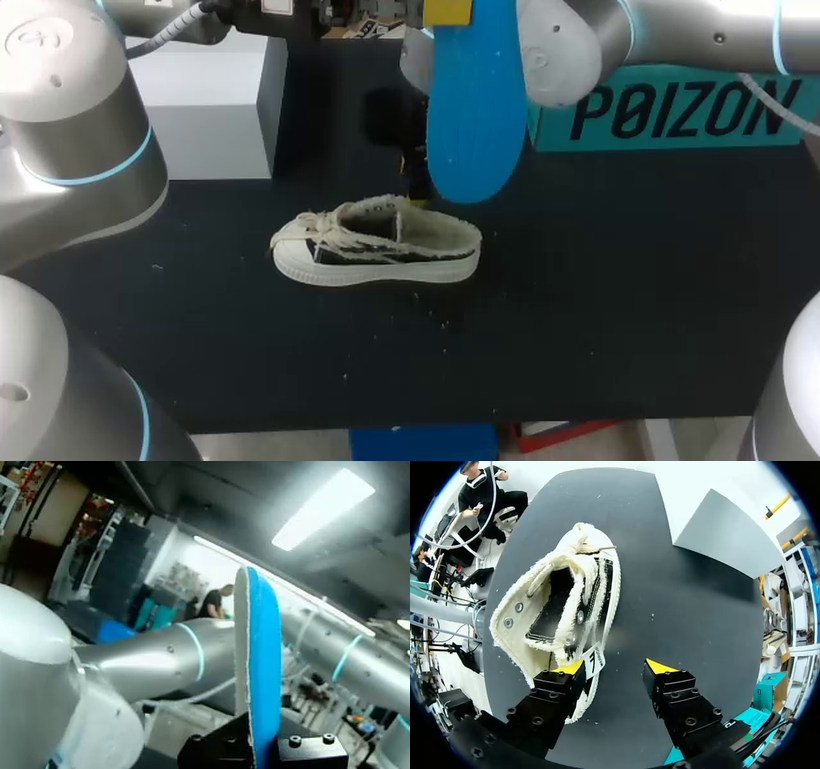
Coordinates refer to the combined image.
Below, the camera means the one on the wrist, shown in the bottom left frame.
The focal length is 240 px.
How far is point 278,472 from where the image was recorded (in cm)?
257.1

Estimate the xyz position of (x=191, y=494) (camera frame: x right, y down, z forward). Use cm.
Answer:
(-36.2, -234.5, 436.8)

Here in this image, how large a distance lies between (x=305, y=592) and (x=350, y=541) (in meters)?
1.726

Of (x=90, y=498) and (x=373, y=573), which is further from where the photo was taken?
(x=90, y=498)

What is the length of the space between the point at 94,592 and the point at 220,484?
8.917 ft

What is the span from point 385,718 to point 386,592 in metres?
2.945

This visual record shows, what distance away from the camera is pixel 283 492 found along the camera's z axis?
2.882m

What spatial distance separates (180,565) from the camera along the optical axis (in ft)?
15.593

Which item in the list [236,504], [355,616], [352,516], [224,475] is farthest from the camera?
[355,616]

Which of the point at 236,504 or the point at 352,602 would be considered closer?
the point at 236,504

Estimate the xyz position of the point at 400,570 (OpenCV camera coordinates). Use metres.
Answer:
(2.773, -0.717, 2.663)

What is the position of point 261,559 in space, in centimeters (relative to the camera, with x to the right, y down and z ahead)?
(107.2, -107.7, 453.8)

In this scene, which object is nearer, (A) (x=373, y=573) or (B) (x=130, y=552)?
(B) (x=130, y=552)

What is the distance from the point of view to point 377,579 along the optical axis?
10.987 feet

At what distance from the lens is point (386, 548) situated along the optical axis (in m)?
2.256

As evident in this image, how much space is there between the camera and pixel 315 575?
14.552 ft

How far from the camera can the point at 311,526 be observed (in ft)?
7.530

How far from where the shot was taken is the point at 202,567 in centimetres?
475.1

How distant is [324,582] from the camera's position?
14.503 feet

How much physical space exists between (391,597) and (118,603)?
14.506 ft

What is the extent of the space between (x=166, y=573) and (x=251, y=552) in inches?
67.74

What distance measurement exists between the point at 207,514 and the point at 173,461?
1397 mm

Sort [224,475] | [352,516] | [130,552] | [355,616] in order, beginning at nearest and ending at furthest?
[130,552] → [352,516] → [224,475] → [355,616]
